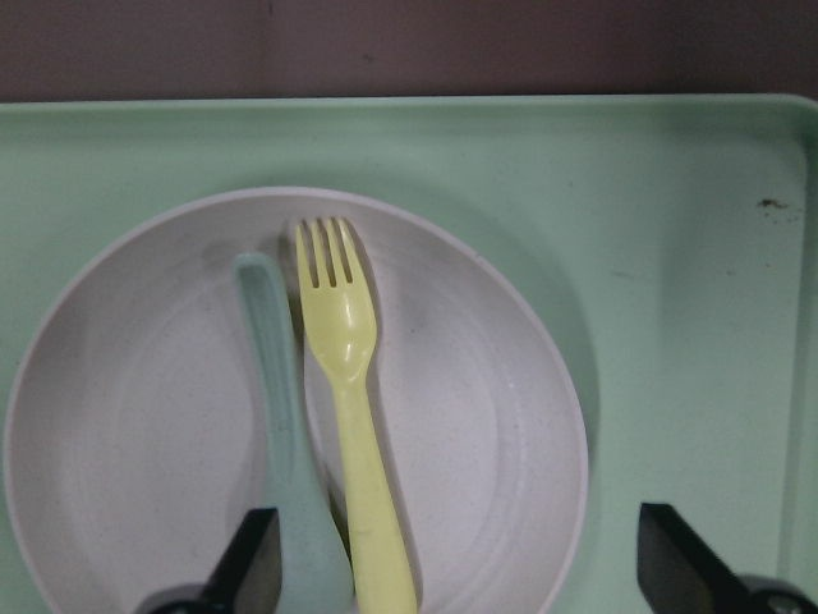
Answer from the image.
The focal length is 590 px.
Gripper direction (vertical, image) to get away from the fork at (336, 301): down.
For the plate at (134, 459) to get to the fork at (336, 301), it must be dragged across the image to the right.
